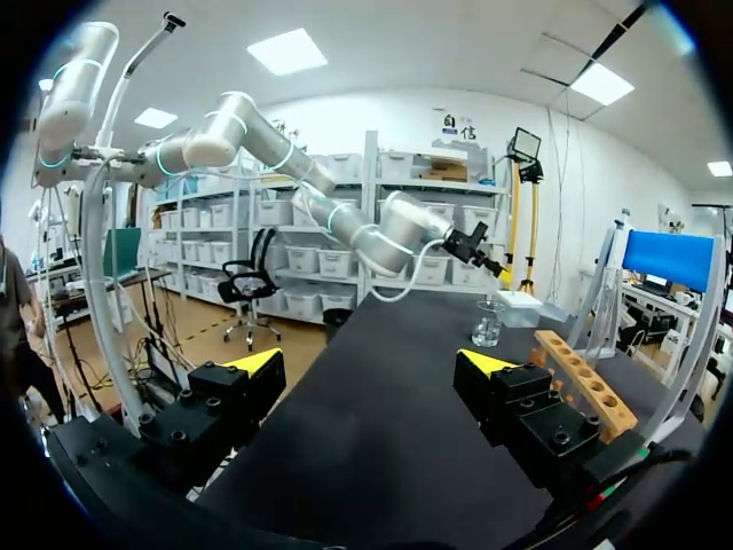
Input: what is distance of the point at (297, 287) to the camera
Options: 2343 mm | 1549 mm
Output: 2343 mm
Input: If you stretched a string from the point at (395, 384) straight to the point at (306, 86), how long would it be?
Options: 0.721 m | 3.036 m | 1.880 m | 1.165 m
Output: 3.036 m
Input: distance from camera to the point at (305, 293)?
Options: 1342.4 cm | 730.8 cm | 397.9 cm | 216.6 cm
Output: 216.6 cm
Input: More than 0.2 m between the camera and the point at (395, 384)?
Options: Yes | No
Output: Yes
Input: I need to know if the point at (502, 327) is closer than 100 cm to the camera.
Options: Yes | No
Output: Yes
